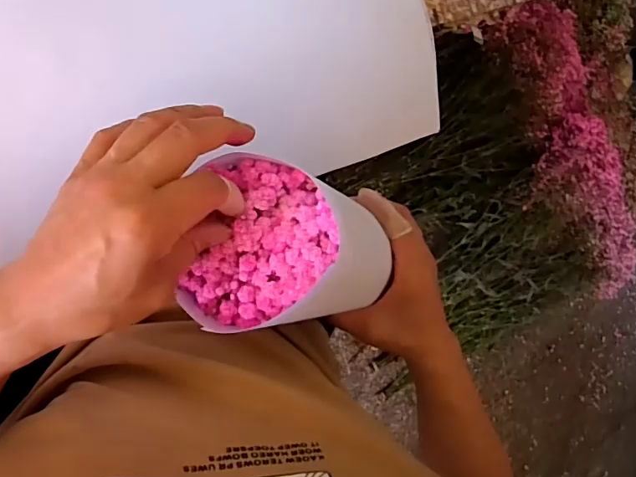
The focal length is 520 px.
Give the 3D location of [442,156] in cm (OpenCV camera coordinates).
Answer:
(28.9, -17.4, 114.5)

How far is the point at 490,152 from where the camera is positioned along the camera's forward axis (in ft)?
3.962

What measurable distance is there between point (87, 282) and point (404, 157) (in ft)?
3.226

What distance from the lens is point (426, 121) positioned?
545mm

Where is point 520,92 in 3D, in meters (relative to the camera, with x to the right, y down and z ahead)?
(0.521, -0.327, 1.173)

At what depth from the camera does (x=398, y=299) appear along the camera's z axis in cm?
43.4

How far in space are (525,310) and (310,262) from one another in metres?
1.250

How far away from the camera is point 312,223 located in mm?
300

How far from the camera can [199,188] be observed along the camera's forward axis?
254 millimetres

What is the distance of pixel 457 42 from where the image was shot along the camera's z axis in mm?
1107

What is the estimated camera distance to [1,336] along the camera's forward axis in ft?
0.745

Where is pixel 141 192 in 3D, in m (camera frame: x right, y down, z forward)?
(-0.084, -0.022, 0.236)

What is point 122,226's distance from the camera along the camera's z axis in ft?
0.739

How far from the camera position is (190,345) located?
0.356 meters
